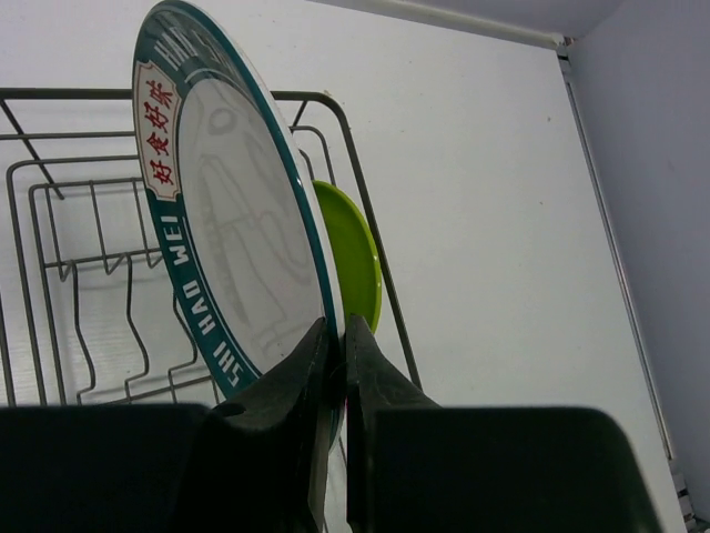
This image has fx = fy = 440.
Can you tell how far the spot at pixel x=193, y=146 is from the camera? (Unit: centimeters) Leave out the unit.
22.2

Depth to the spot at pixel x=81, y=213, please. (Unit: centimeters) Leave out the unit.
34.8

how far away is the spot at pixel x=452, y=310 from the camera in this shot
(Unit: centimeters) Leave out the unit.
47.6

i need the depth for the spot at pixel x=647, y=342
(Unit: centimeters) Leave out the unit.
62.4

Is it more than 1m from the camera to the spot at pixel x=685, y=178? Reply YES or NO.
NO.

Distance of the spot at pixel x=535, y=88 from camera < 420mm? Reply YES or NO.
NO.

